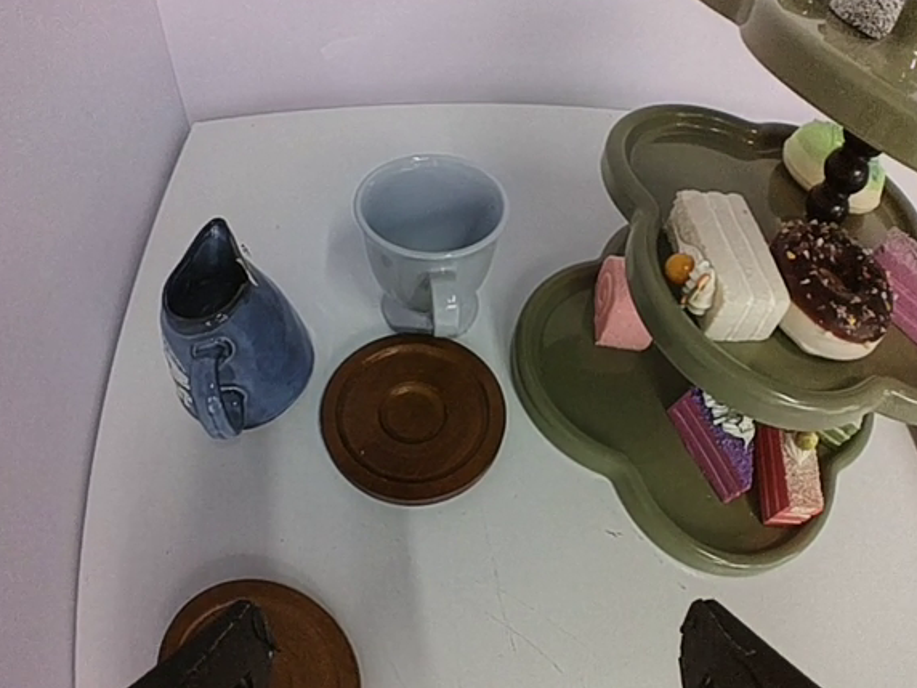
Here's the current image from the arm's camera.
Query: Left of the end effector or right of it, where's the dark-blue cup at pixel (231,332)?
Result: left
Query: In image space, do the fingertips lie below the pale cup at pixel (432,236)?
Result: yes
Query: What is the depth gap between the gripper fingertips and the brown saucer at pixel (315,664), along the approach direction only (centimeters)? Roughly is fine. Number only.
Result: 9
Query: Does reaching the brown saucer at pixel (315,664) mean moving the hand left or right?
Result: left
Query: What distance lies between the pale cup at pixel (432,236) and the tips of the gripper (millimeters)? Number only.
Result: 288
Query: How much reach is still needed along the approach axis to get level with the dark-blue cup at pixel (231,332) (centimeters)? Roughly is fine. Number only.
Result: 18
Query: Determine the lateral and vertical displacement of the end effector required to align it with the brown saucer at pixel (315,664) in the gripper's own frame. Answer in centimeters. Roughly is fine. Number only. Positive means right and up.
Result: (-8, -16)
